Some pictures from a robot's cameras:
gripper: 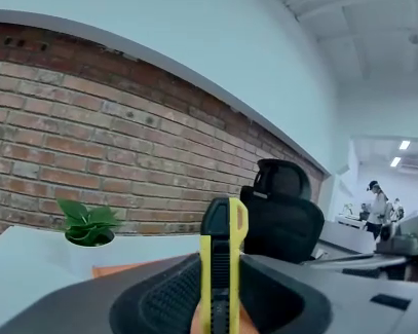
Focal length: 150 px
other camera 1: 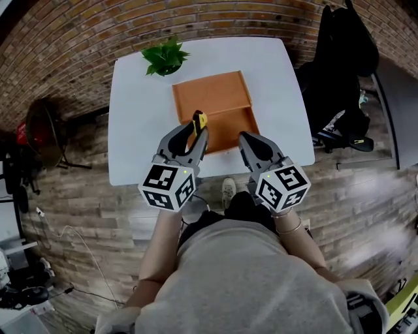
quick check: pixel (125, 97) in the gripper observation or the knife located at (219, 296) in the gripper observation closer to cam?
The knife located at (219, 296) in the gripper observation
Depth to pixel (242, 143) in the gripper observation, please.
Around 1014 millimeters
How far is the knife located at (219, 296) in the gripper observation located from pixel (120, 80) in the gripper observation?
Around 774 millimeters
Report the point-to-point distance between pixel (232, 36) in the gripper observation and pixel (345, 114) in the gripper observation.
Around 2569 millimeters
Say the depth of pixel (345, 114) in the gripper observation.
Around 2050 millimeters
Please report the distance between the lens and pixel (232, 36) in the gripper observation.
Around 730 millimeters
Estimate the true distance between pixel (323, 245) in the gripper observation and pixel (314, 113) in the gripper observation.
Around 1339 millimeters
